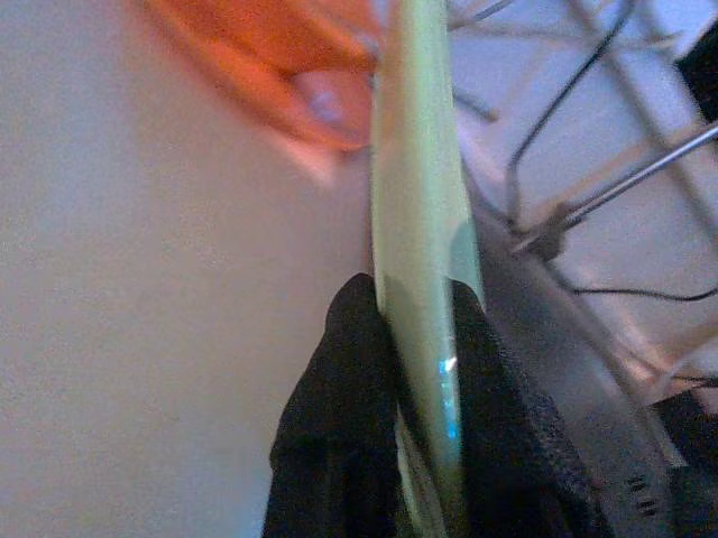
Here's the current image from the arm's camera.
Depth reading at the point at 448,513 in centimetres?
6.2
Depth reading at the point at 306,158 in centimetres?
27.7
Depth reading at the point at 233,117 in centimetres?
23.9
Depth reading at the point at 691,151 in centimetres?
48.7
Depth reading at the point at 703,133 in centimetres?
47.5
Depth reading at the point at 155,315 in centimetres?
14.7
